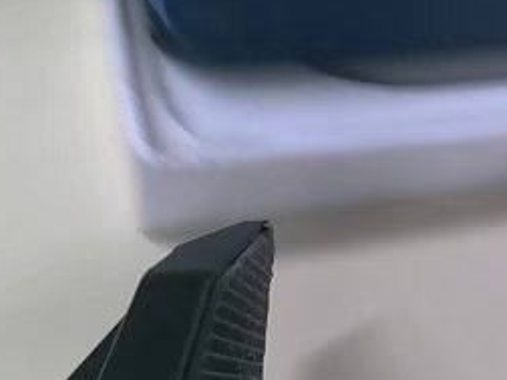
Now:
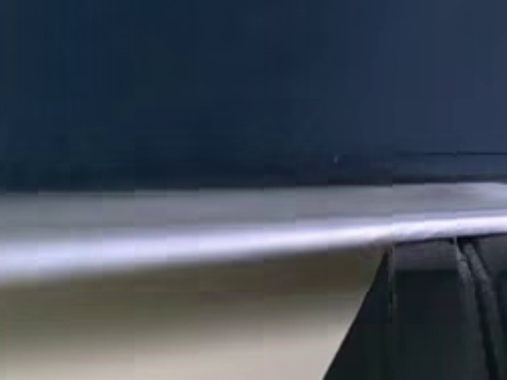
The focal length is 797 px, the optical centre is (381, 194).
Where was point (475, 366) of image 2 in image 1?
on the gripper
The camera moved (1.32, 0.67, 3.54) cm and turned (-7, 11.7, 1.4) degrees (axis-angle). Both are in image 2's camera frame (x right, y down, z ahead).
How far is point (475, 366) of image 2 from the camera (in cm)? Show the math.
Same point in image 1: it moves with the camera, so can't triangulate
Depth by eye ≈ 6.9 cm
